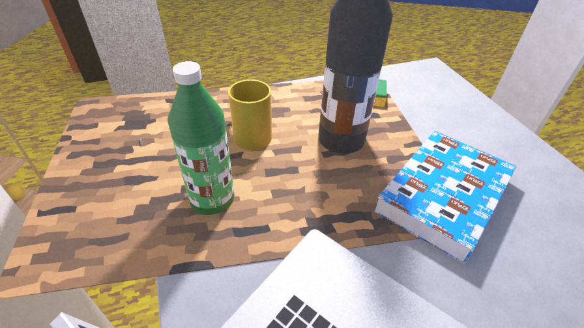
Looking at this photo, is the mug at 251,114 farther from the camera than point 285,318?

yes

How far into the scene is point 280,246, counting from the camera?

Around 0.499 meters.

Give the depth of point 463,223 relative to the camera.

Somewhere near 0.494 meters.

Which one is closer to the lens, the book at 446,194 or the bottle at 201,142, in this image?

It's the bottle.

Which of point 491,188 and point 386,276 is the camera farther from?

Point 491,188, I'd say.

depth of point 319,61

That's 2.791 meters.

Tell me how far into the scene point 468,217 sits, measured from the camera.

Approximately 0.502 meters.

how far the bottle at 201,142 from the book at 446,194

Around 0.359 meters.

